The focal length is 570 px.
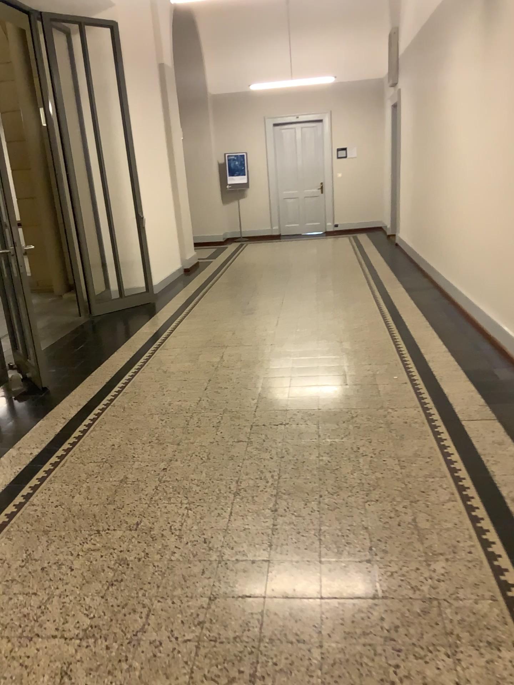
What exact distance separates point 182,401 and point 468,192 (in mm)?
3102

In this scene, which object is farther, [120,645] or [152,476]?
[152,476]

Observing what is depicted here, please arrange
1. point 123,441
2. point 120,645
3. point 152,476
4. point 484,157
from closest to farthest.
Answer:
1. point 120,645
2. point 152,476
3. point 123,441
4. point 484,157

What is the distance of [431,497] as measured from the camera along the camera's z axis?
2.54 metres

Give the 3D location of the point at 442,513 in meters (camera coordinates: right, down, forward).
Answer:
(0.79, 0.76, 2.41)

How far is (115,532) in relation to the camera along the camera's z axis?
247 centimetres

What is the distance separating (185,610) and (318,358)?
2649 millimetres

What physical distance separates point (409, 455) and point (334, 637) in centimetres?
127

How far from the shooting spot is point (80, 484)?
2885 millimetres

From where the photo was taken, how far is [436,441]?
9.98 ft

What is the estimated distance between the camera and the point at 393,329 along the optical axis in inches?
196

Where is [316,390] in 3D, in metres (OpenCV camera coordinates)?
(0.41, 0.38, 3.84)

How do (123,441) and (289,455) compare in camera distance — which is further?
(123,441)

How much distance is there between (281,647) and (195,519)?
2.65ft

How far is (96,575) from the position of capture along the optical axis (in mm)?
2213

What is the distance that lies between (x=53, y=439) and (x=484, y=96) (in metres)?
4.05

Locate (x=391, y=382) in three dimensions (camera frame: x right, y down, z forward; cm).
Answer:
(92, 33, 389)

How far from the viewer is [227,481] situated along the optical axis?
2.82m

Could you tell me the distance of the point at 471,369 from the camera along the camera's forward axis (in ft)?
13.1

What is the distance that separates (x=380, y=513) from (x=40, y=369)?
126 inches

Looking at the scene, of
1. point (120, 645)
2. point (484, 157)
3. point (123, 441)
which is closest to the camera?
point (120, 645)

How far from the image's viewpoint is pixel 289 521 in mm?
2461
